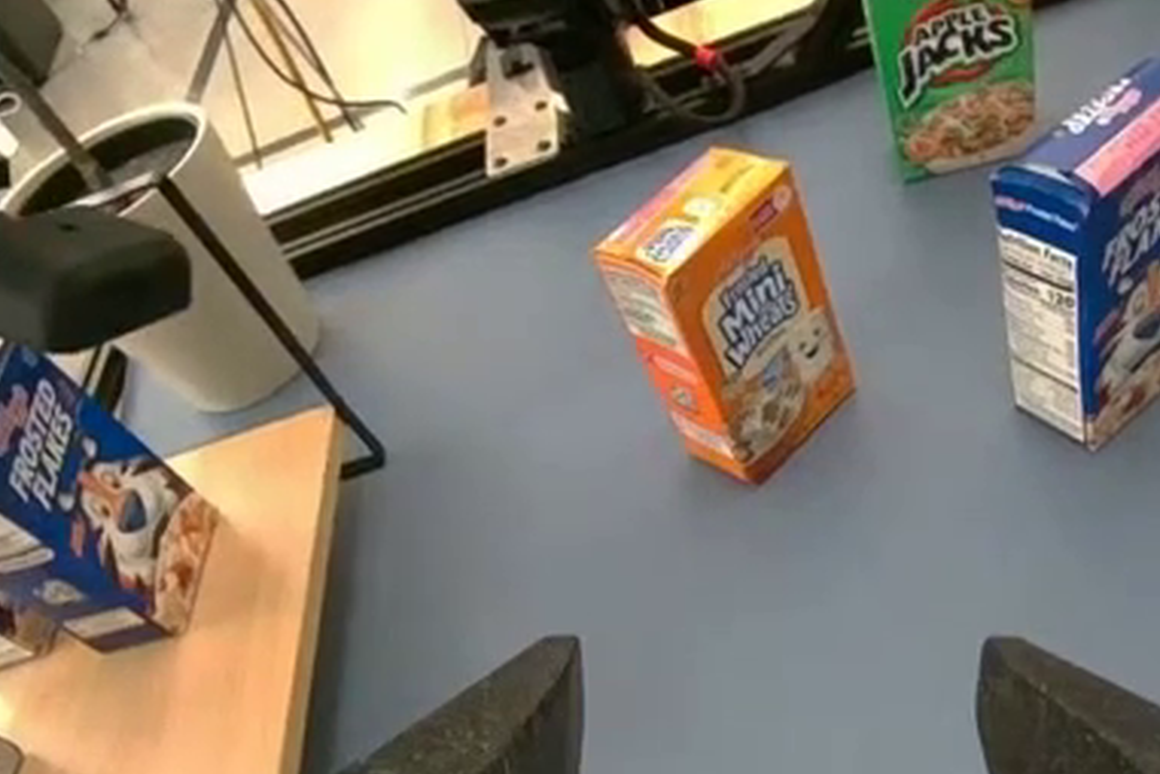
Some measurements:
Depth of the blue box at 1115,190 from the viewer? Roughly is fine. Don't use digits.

Thirty-one centimetres

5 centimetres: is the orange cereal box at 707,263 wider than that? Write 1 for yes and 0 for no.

1

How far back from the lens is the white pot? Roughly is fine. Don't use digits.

Fifty-five centimetres

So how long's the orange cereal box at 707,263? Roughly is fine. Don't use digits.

Twelve centimetres

